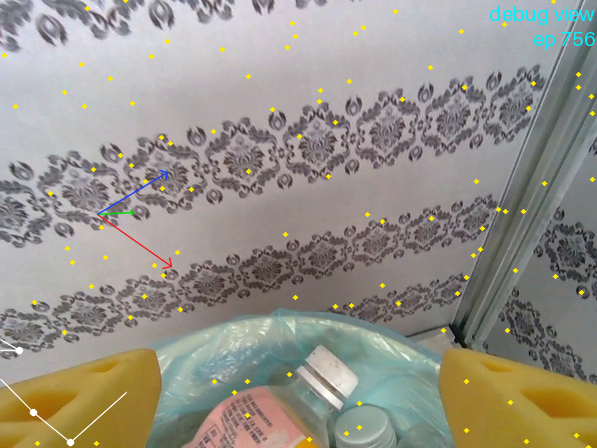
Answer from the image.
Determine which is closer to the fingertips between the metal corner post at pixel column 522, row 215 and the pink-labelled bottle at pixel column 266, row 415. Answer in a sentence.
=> From the fingertips, the nearer of the metal corner post at pixel column 522, row 215 and the pink-labelled bottle at pixel column 266, row 415 is the pink-labelled bottle.
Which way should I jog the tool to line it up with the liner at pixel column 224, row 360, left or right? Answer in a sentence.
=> To bring the tool in line with the liner at pixel column 224, row 360, nudge it left.
